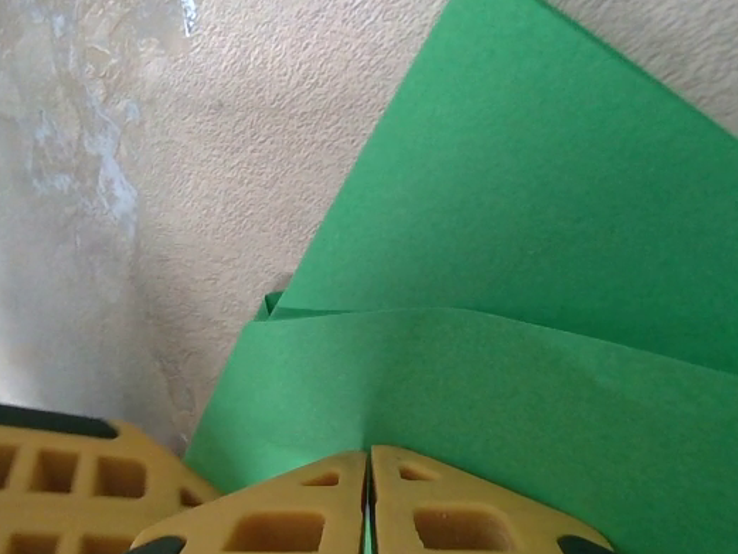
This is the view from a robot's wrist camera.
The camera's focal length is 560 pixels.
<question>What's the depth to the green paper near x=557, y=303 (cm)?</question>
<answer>About 6.2 cm</answer>
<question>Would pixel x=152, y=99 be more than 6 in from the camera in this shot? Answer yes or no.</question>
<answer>No</answer>
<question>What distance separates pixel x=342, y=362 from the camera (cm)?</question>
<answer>About 8.6 cm</answer>
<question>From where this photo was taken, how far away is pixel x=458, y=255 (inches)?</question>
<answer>About 2.7 in</answer>
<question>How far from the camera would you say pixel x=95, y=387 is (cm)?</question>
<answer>About 14.3 cm</answer>
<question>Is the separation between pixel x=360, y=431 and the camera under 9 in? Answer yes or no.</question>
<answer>Yes</answer>
